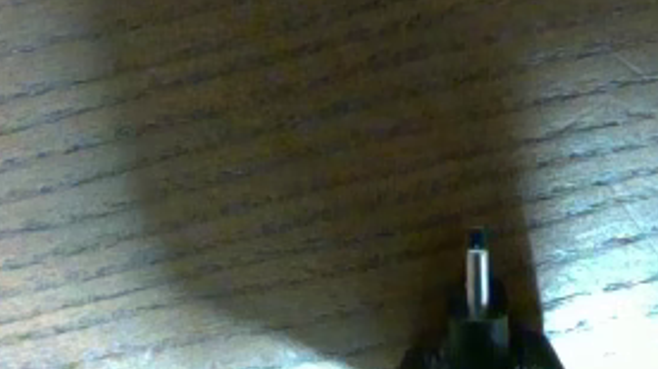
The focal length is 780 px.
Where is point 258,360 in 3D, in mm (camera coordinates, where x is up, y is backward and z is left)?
(-21, -96, 8)

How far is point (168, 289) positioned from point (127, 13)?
0.105 feet

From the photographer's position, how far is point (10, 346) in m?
0.099

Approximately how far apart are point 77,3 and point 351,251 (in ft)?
0.124

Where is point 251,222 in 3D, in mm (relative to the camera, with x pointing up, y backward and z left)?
(-4, -87, 8)

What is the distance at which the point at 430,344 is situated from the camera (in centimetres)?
9.3

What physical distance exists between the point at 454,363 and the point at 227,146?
0.035 metres

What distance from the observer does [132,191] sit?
0.285 feet

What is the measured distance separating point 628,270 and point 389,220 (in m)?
0.028

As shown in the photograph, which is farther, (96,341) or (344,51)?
(96,341)

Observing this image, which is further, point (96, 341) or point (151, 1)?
point (96, 341)

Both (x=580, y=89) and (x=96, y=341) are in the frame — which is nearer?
(x=580, y=89)

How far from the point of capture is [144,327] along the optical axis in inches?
3.76

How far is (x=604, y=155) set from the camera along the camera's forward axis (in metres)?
0.079

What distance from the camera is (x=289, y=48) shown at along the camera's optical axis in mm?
77

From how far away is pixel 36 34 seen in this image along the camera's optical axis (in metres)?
0.080

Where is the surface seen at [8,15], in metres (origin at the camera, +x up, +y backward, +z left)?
(0.016, -0.079, 0.030)

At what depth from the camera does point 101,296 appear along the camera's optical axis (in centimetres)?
9.4

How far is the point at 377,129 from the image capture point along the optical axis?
0.080m
